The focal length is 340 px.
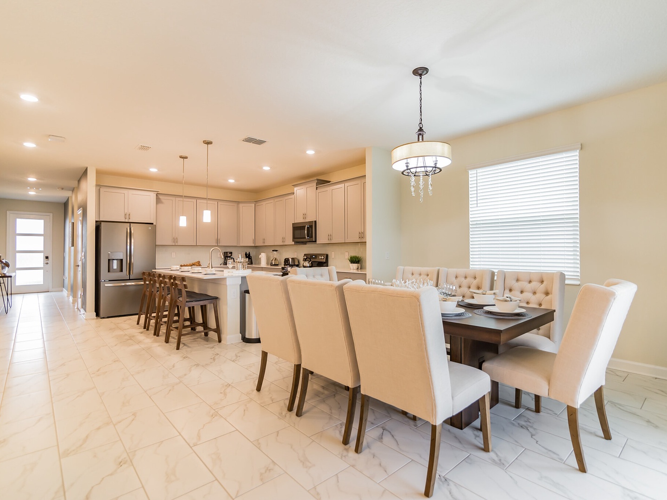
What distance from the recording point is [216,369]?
330 cm

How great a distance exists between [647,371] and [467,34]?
3.32m

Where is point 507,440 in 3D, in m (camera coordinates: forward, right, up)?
(2.01, 1.04, -1.14)

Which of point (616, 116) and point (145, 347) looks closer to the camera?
point (616, 116)

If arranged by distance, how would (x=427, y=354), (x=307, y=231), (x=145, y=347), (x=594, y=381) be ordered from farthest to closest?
(x=307, y=231), (x=145, y=347), (x=594, y=381), (x=427, y=354)

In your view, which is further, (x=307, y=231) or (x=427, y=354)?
(x=307, y=231)

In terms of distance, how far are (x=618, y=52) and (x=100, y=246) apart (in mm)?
7080

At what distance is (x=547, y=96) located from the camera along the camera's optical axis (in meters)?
3.20

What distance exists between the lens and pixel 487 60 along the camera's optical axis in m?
2.62

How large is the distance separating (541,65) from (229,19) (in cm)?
237

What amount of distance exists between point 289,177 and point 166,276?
3.08m

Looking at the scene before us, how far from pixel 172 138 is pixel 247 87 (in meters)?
1.83

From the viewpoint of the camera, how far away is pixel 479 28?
225 cm

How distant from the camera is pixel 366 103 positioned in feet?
11.0

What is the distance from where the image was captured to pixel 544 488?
159 cm

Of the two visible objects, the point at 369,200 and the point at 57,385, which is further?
the point at 369,200

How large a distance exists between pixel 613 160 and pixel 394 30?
2543 mm

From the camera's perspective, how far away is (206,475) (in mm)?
1747

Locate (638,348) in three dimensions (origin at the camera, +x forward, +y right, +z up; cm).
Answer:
(310, 284, -92)

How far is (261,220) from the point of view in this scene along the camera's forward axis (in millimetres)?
7533

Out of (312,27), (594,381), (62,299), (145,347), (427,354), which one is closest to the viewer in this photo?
(427,354)

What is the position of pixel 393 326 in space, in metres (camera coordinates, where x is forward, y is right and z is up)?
(1.59, 0.28, -0.36)

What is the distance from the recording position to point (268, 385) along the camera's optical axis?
2895 mm
